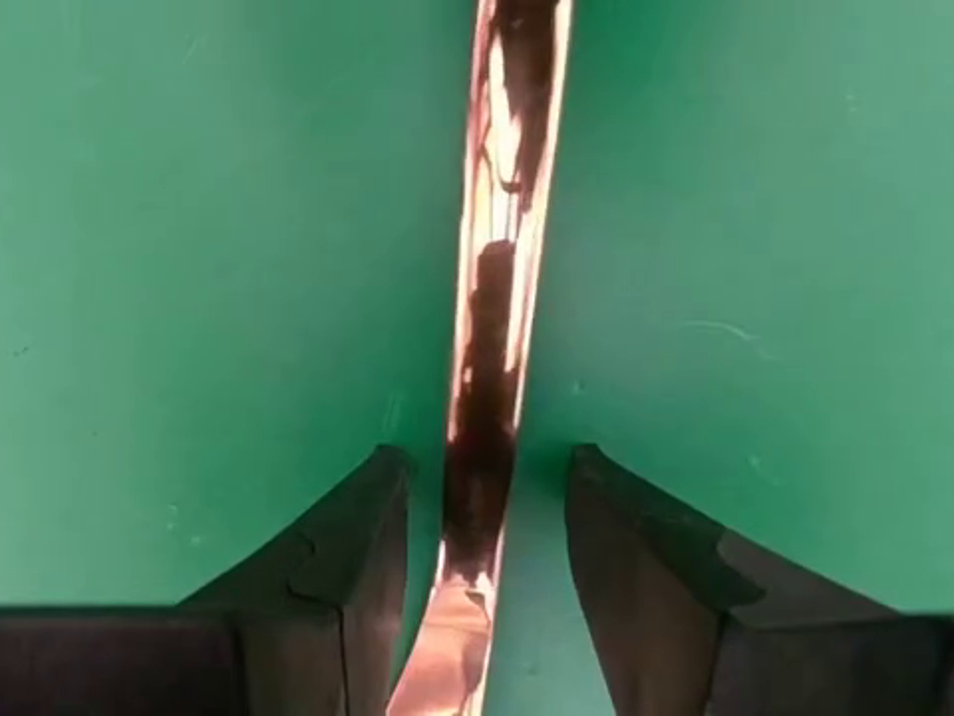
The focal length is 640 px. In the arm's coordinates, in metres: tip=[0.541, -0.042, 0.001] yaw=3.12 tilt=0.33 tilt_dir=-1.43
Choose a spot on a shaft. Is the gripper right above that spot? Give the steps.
Shaft: at (485, 400)
Where the gripper would land: (485, 470)
Offset right in the picture ≈ -0.001 m
Offset up in the picture ≈ 0.013 m
Picture right, in the arm's axes = (cos(yaw), sin(yaw)) = (cos(3.12), sin(3.12)) = (-1.000, 0.022)
Picture up, in the arm's axes = (-sin(yaw), cos(yaw)) = (-0.022, -1.000)
Move = offset right * picture right + offset up * picture up = -0.001 * (-1.000, 0.022) + 0.013 * (-0.022, -1.000) = (0.001, -0.013) m
Target = tip + move = (0.541, -0.042) + (0.001, -0.013) = (0.542, -0.055) m
Length of the move = sqrt(0.001^2 + (-0.013)^2) = 0.013 m
Lined up (within 0.02 m)? 0.013 < 0.02, so yes
